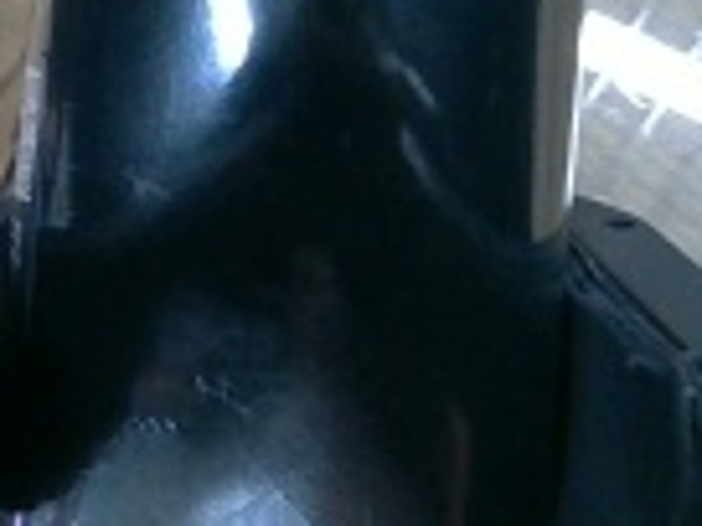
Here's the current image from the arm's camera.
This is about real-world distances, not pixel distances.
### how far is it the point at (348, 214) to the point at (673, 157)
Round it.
About 5 inches apart.

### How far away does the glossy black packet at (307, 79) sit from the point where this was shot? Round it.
It's 3 inches away.

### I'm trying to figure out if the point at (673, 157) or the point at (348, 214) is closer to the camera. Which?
The point at (348, 214), I think.

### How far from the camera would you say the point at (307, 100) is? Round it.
3 inches or so.

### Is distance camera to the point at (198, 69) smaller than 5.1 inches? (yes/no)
Yes.

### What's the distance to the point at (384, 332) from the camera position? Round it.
Its depth is about 3 inches.

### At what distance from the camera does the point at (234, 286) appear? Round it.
Estimated at 3 inches.

